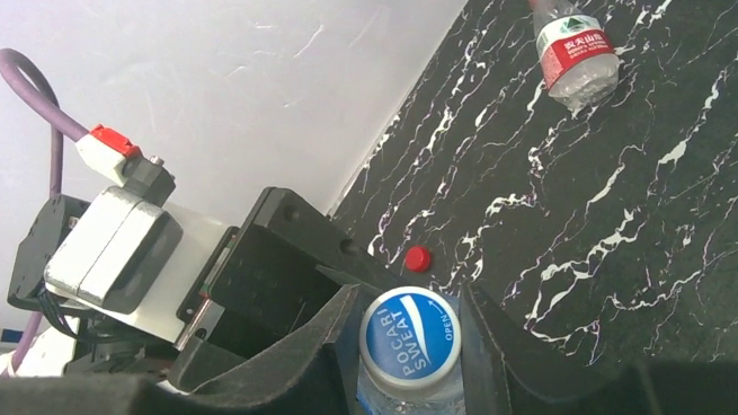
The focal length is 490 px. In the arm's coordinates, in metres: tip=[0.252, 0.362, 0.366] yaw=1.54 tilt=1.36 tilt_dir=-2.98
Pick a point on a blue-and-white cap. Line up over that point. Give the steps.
Blue-and-white cap: at (409, 340)
Spot straight below the gripper: (692, 385)
Offset right in the image ≈ 0.006 m, ignoring height (the point only appears left of the landing spot because of the viewpoint)
Offset up in the image ≈ -0.016 m, ignoring height (the point only appears above the landing spot because of the viewpoint)
Image right, in the arm's axes = (cos(yaw), sin(yaw)) = (cos(1.54), sin(1.54)) = (0.031, 1.000)
Image up, in the arm's axes = (-sin(yaw), cos(yaw)) = (-1.000, 0.031)
Move = offset right × image right + offset up × image up = 0.006 × (0.031, 1.000) + (-0.016) × (-1.000, 0.031) = (0.016, 0.006) m
New position = tip + move = (0.252, 0.362) + (0.016, 0.006) = (0.268, 0.368) m
Length of the move = √(0.016² + 0.006²) = 0.017 m
Lined up to begin with (within 0.02 m)? 0.017 < 0.02, so yes
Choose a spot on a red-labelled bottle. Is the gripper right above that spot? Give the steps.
Red-labelled bottle: at (575, 51)
Spot straight below the gripper: (692, 385)
Offset right in the image ≈ -0.025 m
Offset up in the image ≈ 0.322 m
Image right, in the arm's axes = (cos(yaw), sin(yaw)) = (cos(1.54), sin(1.54)) = (0.031, 1.000)
Image up, in the arm's axes = (-sin(yaw), cos(yaw)) = (-1.000, 0.031)
Move = offset right × image right + offset up × image up = -0.025 × (0.031, 1.000) + 0.322 × (-1.000, 0.031) = (-0.323, -0.015) m
New position = tip + move = (0.252, 0.362) + (-0.323, -0.015) = (-0.071, 0.347) m
Length of the move = √((-0.323)² + (-0.015)²) = 0.323 m
Lined up (within 0.02 m)? 0.323 ≥ 0.02, so no
